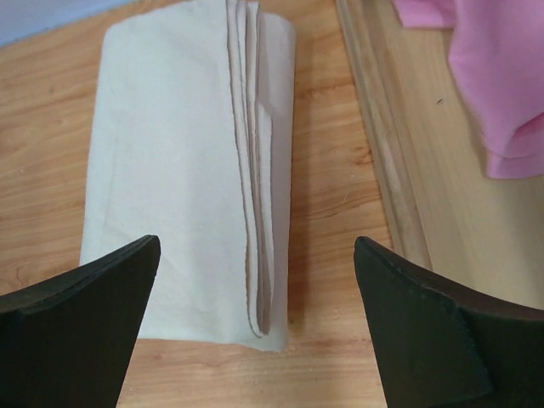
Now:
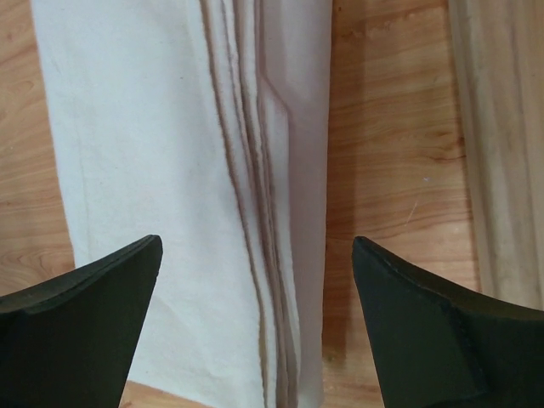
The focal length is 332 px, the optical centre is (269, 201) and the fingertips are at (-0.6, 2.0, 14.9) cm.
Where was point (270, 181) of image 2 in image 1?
[259, 151]
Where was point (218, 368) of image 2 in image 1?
[206, 304]
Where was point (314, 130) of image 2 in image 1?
[284, 133]
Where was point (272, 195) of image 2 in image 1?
[259, 162]
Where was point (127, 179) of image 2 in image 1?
[151, 163]
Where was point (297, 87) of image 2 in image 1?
[275, 105]
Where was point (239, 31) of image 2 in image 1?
[247, 70]
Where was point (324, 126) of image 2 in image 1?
[290, 133]
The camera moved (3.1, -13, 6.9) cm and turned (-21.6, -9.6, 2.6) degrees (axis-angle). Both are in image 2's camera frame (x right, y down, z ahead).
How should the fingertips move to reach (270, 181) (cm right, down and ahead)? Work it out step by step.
In image 1: (259, 151)
Lens distortion: small
Without the rotation = (259, 151) rotated by (21.6, 9.6, -2.6) degrees = (312, 6)
Shift in y = 6 − 181 = -175 px
Pixels from centre = 6 − 201 = -195 px
Depth = (focal length × move down − pixels from centre × move ahead) / shift = (332 × (-13) − (-195) × 6.9) / (-175) = (-4316 − (-1345.5)) / (-175) = -2970.5 / (-175) = 17.0 cm
Right of the camera = (x − centre x) × depth / focal length = (270 − 269) × 17.0 / 332 = 0.1 cm
Down from the camera = (y − centre y) × depth / focal length = (181 − 201) × 17.0 / 332 = -1.0 cm
From the fingertips = (right, down, depth) − fingertips = (0.1, -1.0, 17.0) − (-0.6, 2.0, 14.9) = (0.7, -3.0, 2.1) cm
If I closed now, would that point be between the fingertips? no
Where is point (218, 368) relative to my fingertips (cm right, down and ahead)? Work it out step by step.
In image 1: (206, 304)
Lens distortion: small
Without the rotation = (206, 304) rotated by (21.6, 9.6, -2.6) degrees = (266, 176)
Shift in y = 176 − 368 = -192 px
Pixels from centre = 176 − 201 = -25 px
Depth = (focal length × move down − pixels from centre × move ahead) / shift = (332 × (-13) − (-25) × 6.9) / (-192) = (-4316 − (-172.5)) / (-192) = -4143.5 / (-192) = 21.6 cm
Right of the camera = (x − centre x) × depth / focal length = (218 − 269) × 21.6 / 332 = -3.3 cm
Down from the camera = (y − centre y) × depth / focal length = (368 − 201) × 21.6 / 332 = 10.9 cm
From the fingertips = (right, down, depth) − fingertips = (-3.3, 10.9, 21.6) − (-0.6, 2.0, 14.9) = (-2.7, 8.9, 6.7) cm
If I closed now, would that point be between the fingertips? no
